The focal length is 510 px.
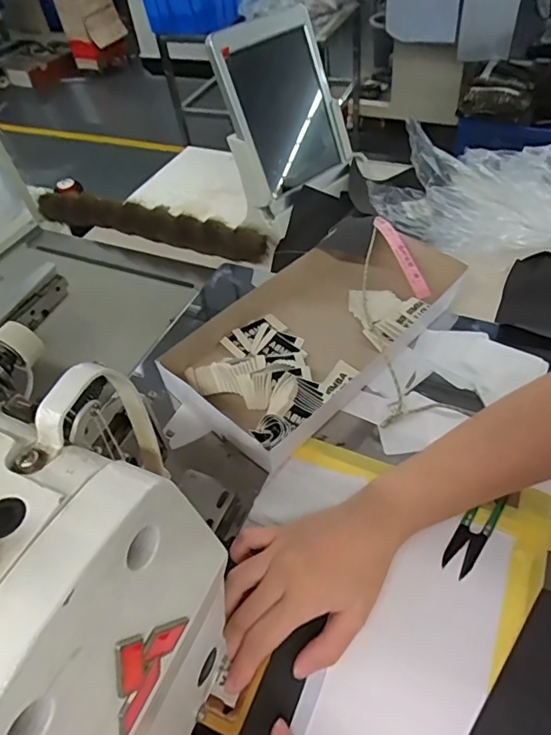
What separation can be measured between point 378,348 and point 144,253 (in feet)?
1.169

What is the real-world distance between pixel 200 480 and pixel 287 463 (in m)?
0.075

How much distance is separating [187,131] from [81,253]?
1979mm

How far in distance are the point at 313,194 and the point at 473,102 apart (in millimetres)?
1726

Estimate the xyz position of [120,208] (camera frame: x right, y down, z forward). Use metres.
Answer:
(-0.217, -0.224, 0.726)

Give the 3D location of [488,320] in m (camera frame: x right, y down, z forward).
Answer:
(0.228, -0.050, 0.538)

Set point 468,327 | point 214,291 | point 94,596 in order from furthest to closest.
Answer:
point 214,291 → point 468,327 → point 94,596

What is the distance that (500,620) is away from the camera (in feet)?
1.145

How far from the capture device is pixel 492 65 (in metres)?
1.960

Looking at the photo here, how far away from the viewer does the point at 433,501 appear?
35.7 cm

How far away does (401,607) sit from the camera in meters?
0.361

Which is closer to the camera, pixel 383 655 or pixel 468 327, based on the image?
pixel 383 655

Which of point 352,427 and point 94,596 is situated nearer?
point 94,596

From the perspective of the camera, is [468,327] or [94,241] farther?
[94,241]

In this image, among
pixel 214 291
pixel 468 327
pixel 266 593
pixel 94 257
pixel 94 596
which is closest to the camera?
pixel 94 596

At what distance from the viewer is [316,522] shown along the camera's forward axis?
1.188 ft

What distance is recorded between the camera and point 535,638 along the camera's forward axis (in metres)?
0.342

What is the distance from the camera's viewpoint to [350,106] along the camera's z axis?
2416 mm

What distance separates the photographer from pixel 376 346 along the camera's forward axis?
52.2 centimetres

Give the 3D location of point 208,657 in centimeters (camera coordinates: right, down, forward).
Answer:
(-3.3, 14.4, 25.8)

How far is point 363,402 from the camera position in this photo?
0.480 meters

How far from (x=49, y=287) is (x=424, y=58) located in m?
2.026

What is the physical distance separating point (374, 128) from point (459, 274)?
223.4 centimetres
